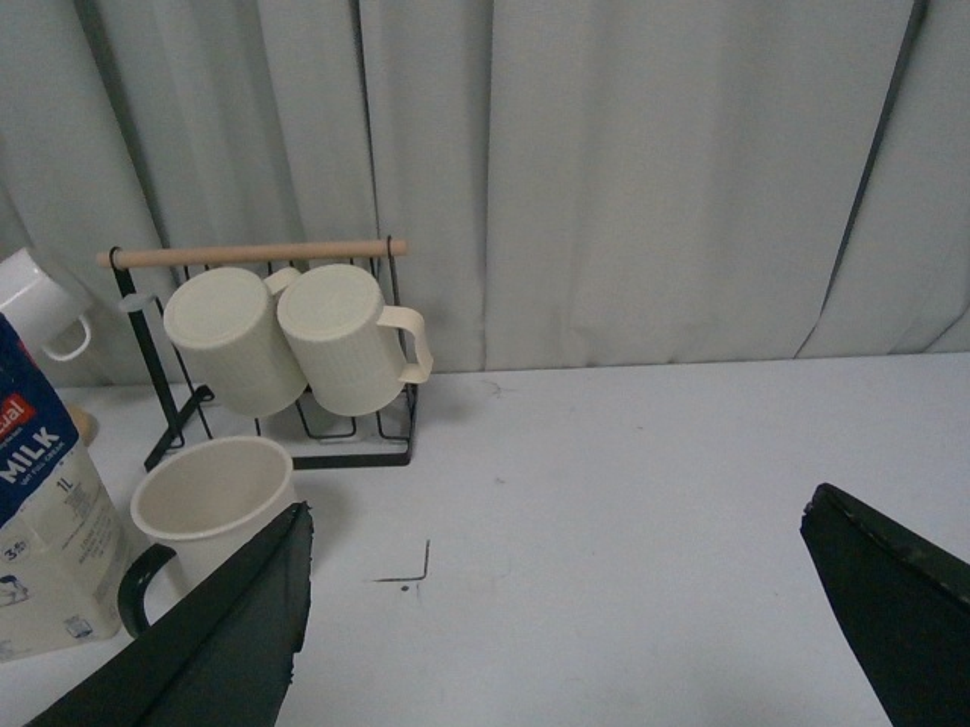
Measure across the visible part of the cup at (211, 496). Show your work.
Actual span ~ 9.3 cm
Edges: (158, 541), (274, 444)
Span in pixels = sqrt((274 - 158)**2 + (541 - 444)**2) = 151 px
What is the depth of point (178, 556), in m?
0.346
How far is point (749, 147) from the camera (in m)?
0.508
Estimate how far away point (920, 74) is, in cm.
47.1
